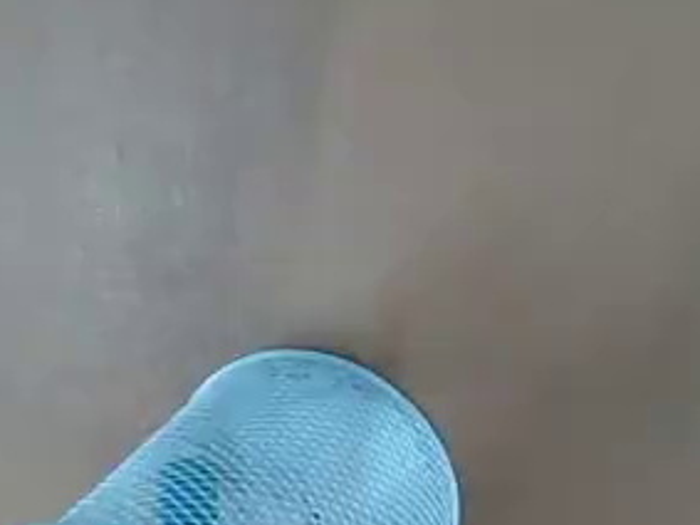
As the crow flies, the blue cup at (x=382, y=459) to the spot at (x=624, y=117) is 9.2 cm.
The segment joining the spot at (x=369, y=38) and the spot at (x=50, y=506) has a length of 17.9 cm.
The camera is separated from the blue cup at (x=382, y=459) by 22.1 cm.
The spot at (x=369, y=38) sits 22.0 cm from the camera.
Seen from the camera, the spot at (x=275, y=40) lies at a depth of 22.8 cm.
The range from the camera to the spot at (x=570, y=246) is 21.9 cm.
